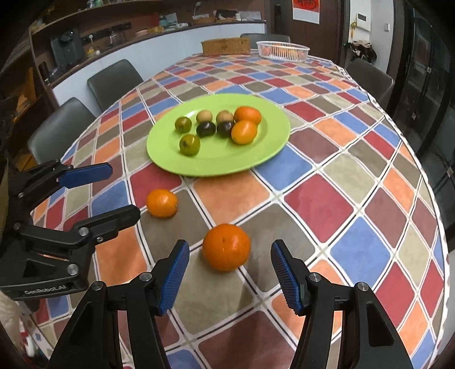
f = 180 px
### The bigger orange and the checkered tablecloth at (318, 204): which is further from the camera? Answer in JSON.
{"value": "checkered tablecloth"}

### I need the width of the bigger orange. Answer in centimeters. Answer in JSON.
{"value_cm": 4.0}

### The bigger orange at (226, 246) from the checkered tablecloth, distance? Answer in centimeters. Answer in JSON.
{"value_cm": 11.7}

